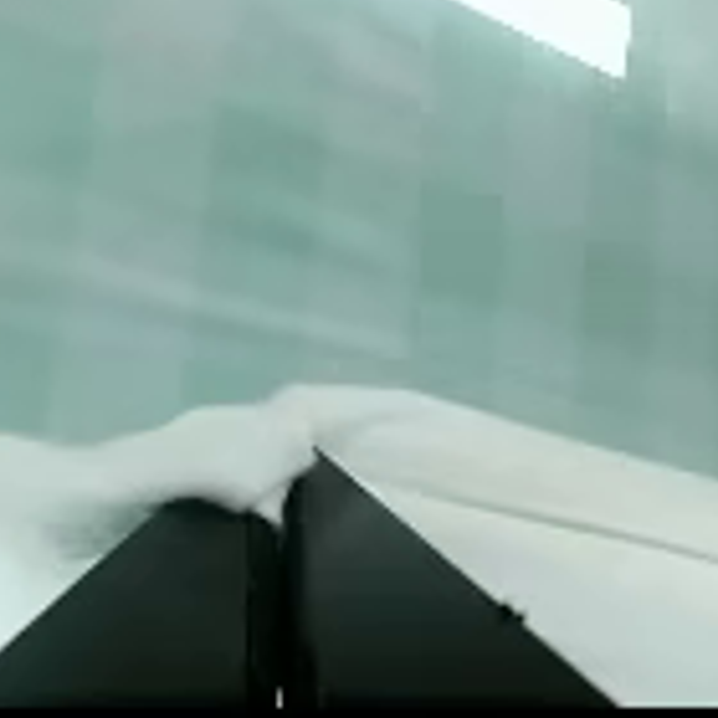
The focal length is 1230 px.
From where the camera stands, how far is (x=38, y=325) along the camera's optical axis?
328mm

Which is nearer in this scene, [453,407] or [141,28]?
[141,28]

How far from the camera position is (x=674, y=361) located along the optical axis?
47.7 cm

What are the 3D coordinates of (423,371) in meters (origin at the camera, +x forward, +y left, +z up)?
(0.403, -0.021, -0.004)

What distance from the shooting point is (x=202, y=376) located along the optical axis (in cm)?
35.5

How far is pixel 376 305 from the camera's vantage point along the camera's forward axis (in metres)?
0.40

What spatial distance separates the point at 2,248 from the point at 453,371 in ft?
0.51

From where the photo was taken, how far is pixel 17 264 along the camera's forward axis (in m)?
0.33

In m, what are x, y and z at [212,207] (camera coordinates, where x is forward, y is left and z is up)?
(0.365, 0.044, 0.045)

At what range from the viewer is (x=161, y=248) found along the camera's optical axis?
0.35 meters

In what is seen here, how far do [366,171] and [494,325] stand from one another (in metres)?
0.07

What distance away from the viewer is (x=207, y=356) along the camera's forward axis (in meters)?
0.36

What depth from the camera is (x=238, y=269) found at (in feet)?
1.20

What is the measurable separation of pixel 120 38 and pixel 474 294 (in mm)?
147

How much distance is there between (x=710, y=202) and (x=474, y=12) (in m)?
0.13

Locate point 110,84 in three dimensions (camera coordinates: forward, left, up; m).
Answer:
(0.350, 0.072, 0.079)

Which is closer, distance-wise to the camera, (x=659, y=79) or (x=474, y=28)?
(x=474, y=28)

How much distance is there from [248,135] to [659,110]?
193 millimetres

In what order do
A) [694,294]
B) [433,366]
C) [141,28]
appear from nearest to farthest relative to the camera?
[141,28], [433,366], [694,294]

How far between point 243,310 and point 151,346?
0.03 m

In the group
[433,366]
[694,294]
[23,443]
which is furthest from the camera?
[694,294]

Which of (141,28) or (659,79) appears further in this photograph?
(659,79)

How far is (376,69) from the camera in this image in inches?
16.08
